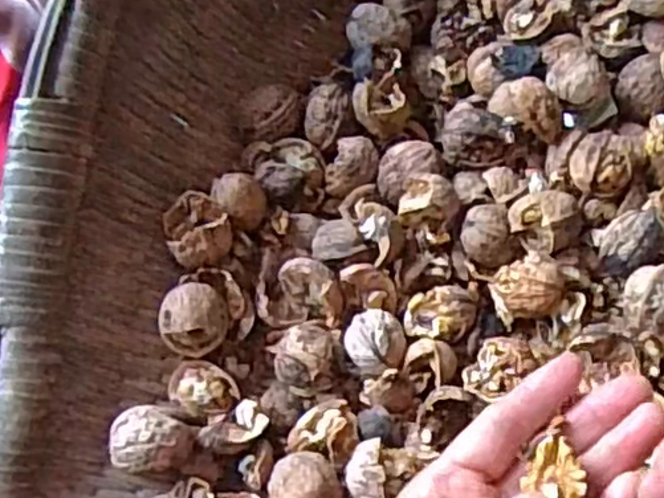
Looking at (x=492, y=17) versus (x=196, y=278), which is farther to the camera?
(x=492, y=17)

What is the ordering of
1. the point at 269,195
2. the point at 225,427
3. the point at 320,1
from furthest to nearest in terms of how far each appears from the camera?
the point at 320,1, the point at 269,195, the point at 225,427

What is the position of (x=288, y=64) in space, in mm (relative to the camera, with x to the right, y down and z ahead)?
(-26, -112, 476)

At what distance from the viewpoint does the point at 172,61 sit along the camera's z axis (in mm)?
425

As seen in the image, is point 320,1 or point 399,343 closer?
point 399,343

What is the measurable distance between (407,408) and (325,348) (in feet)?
0.157

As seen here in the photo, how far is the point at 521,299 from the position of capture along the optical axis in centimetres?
34.8

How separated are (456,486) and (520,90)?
0.637 ft

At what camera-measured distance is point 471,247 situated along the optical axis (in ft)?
1.216

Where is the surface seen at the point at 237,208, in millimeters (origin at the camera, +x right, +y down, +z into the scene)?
(-47, -20, 398)

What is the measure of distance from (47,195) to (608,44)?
0.288 meters

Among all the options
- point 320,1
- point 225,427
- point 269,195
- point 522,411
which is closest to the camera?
point 522,411

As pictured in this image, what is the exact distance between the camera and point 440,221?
376mm

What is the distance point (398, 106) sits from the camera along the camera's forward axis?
1.344 ft

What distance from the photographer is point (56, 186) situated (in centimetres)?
36.6

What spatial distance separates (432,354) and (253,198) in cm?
12.4

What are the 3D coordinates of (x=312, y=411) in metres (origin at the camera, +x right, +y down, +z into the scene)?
(-0.009, 0.078, 0.371)

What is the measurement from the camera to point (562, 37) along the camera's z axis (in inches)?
15.77

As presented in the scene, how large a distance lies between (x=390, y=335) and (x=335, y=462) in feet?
0.207

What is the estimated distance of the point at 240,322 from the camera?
387mm

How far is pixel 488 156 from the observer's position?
0.395 meters

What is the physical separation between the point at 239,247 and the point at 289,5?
163mm
